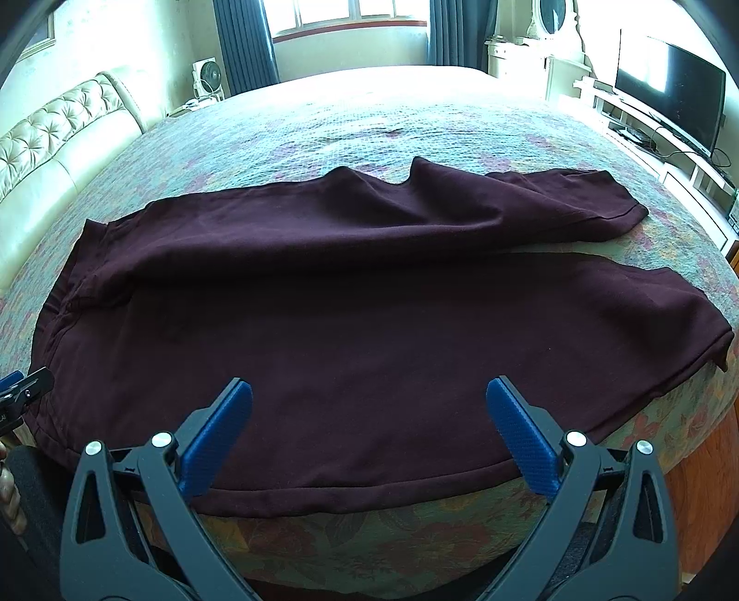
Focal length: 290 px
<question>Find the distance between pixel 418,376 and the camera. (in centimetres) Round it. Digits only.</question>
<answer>13</answer>
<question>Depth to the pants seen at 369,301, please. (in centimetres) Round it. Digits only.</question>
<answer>17</answer>
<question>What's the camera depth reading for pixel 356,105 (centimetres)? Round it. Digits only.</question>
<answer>47</answer>
